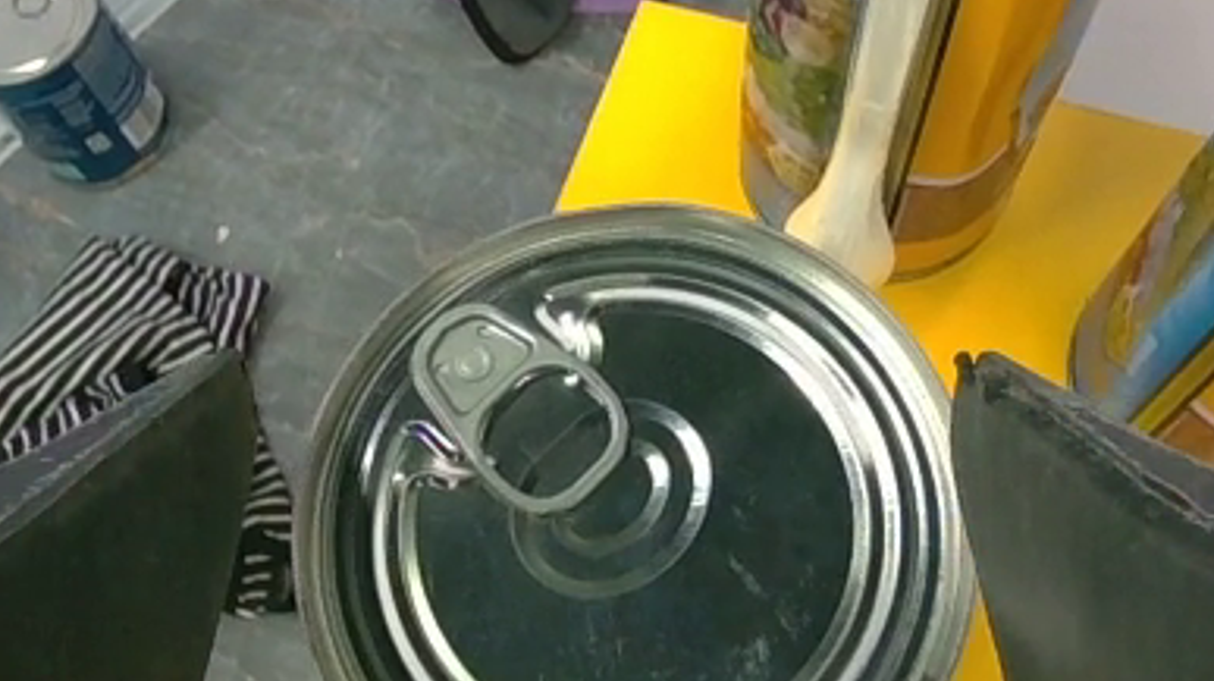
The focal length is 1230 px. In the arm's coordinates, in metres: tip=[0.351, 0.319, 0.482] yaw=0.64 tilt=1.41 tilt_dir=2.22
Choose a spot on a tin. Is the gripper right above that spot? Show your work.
Tin: pixel (635, 575)
Where the gripper would land: (600, 412)
Offset right in the image ≈ 0.003 m
Offset up in the image ≈ -0.019 m
Image right, in the arm's axes = (cos(yaw), sin(yaw)) = (cos(0.64), sin(0.64)) = (0.802, 0.597)
Image up, in the arm's axes = (-sin(yaw), cos(yaw)) = (-0.597, 0.802)
Move = offset right · image right + offset up · image up = 0.003 · (0.802, 0.597) + (-0.019) · (-0.597, 0.802) = (0.014, -0.013) m
Goal = tip + move = (0.351, 0.319) + (0.014, -0.013) = (0.365, 0.306) m
Length of the move = √(0.014² + (-0.013)²) = 0.019 m
Lined up (within 0.02 m)? 0.019 < 0.02, so yes
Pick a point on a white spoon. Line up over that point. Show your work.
White spoon: pixel (839, 218)
Where the gripper would land: (600, 412)
Offset right in the image ≈ 0.043 m
Offset up in the image ≈ 0.066 m
Image right, in the arm's axes = (cos(yaw), sin(yaw)) = (cos(0.64), sin(0.64)) = (0.802, 0.597)
Image up, in the arm's axes = (-sin(yaw), cos(yaw)) = (-0.597, 0.802)
Move = offset right · image right + offset up · image up = 0.043 · (0.802, 0.597) + 0.066 · (-0.597, 0.802) = (-0.005, 0.079) m
Goal = tip + move = (0.351, 0.319) + (-0.005, 0.079) = (0.346, 0.398) m
Length of the move = √((-0.005)² + 0.079²) = 0.079 m
Lined up to begin with (within 0.02 m)? 0.079 ≥ 0.02, so no
